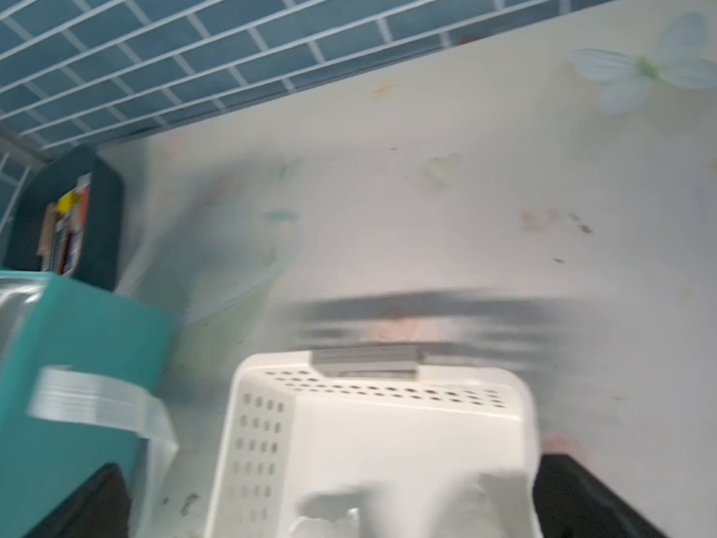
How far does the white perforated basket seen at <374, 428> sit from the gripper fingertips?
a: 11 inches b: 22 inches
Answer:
a
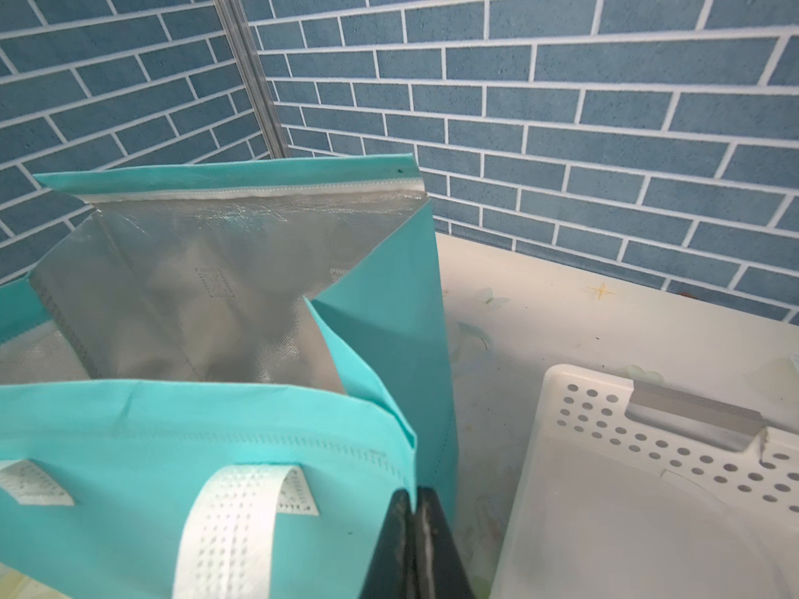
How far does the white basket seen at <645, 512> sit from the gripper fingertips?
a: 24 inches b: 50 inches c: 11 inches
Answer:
c
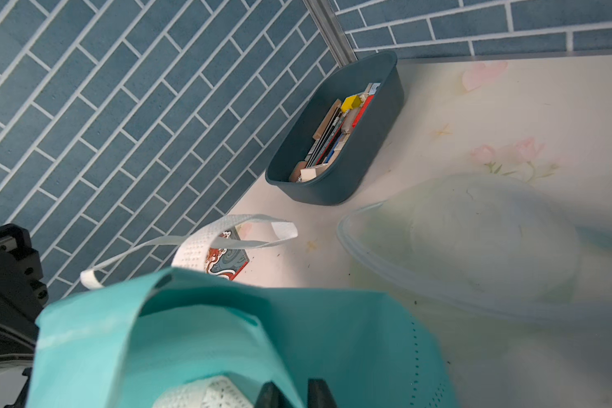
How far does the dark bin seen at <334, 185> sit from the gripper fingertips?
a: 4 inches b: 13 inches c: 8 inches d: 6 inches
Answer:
b
